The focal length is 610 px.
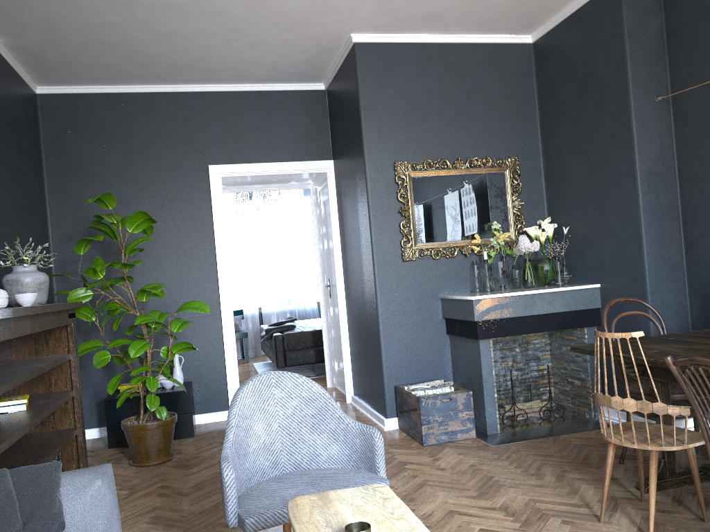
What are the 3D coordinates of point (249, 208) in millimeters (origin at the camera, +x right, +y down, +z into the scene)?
(-1727, -1113, 10105)

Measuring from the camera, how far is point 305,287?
33.7ft

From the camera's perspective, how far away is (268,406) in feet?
8.20

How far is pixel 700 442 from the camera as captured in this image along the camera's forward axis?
2542 mm

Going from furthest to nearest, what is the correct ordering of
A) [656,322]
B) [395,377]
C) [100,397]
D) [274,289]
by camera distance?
[274,289], [100,397], [395,377], [656,322]

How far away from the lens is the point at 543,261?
4668mm

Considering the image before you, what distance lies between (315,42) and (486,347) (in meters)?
2.64

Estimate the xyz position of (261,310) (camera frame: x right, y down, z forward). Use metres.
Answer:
(-1.55, 0.58, 10.24)

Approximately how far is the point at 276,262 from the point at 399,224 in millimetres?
5726

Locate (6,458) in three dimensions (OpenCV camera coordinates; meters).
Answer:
(-1.86, 0.98, 3.28)

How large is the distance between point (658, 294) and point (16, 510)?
371cm

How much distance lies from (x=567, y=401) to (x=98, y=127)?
4.49 meters

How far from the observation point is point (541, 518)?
281 cm

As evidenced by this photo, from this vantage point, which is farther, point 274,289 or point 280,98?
point 274,289

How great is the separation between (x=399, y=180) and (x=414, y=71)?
2.88ft

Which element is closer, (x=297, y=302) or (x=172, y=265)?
(x=172, y=265)

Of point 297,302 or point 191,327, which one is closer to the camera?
point 191,327

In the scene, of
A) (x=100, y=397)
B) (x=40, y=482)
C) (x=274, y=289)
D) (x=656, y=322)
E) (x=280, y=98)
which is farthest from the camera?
(x=274, y=289)

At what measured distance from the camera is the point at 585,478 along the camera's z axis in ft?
10.7

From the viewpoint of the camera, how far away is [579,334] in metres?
4.52

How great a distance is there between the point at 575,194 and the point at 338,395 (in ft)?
9.82

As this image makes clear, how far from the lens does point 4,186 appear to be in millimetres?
4135

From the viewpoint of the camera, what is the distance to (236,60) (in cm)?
497
